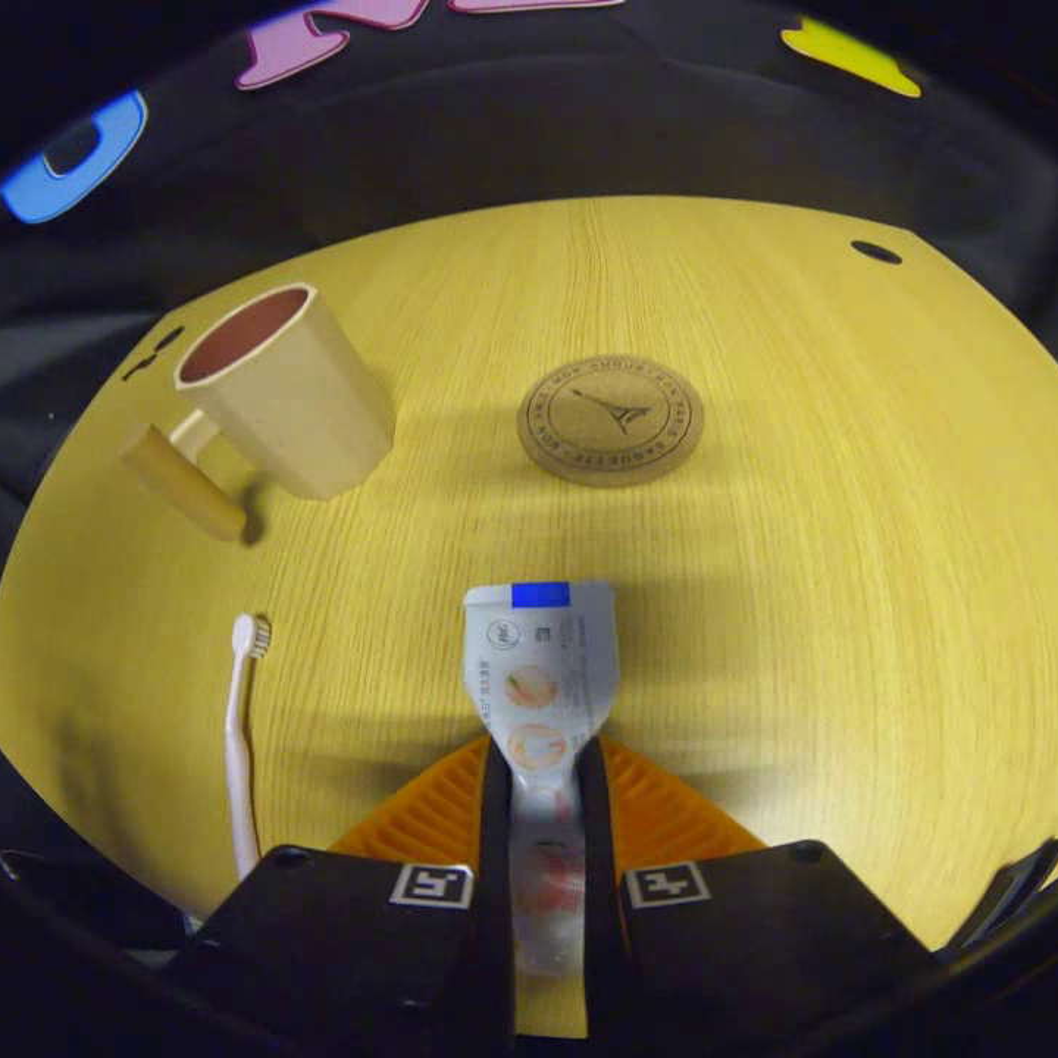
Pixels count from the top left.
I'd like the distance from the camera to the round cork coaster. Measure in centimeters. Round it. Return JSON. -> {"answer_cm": 21}
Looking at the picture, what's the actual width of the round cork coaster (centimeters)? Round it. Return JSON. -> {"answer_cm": 8}
